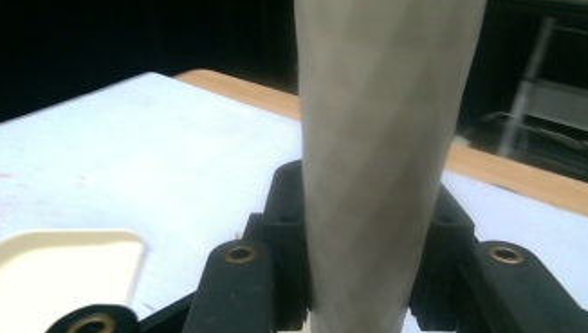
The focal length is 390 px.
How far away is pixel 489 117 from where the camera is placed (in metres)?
1.624

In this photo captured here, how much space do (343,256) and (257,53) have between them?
1661 mm

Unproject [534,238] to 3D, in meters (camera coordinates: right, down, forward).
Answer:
(0.206, 0.061, 0.319)

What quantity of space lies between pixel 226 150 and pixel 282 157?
2.56 inches

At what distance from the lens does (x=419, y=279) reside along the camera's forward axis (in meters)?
0.079

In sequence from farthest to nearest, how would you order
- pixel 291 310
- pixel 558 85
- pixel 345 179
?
pixel 558 85 → pixel 291 310 → pixel 345 179

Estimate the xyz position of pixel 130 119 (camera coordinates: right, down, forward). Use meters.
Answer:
(-0.206, -0.059, 0.513)

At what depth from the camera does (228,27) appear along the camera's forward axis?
5.097 ft

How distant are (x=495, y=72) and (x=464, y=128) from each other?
11.04 inches

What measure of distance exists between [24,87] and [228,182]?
3.124 ft

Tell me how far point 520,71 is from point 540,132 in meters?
0.258

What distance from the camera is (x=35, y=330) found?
260 mm

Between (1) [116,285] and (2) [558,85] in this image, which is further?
(2) [558,85]

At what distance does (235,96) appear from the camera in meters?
0.618

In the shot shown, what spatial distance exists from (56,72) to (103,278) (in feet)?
3.414

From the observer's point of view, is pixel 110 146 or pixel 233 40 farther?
pixel 233 40

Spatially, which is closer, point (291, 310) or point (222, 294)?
point (222, 294)

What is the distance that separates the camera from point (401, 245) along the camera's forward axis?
2.63 inches

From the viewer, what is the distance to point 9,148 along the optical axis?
45.8 cm

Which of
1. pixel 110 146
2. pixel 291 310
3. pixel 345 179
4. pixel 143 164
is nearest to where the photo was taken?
pixel 345 179

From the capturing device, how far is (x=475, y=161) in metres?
0.453

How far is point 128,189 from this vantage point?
0.387 m

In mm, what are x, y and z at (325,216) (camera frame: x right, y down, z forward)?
(5, 9, 66)
